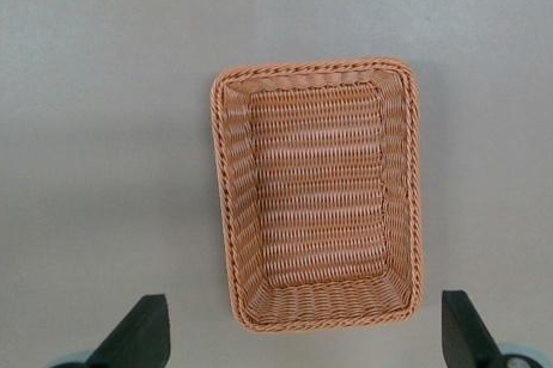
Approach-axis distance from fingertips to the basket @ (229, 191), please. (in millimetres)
approx. 399 mm
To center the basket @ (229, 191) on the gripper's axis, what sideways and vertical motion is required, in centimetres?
11.7 cm left; 6.0 cm down
